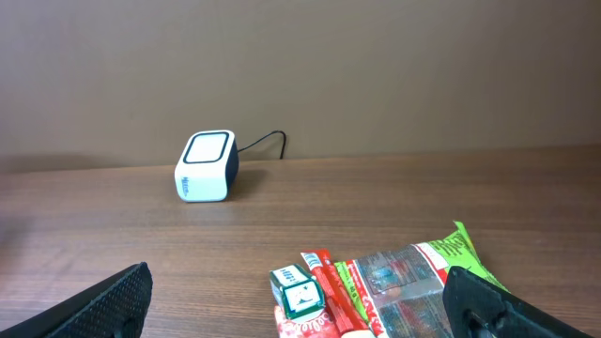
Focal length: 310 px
The small green-white box has a width of 42 mm.
The distance from the camera to the barcode comes out to 330 mm.
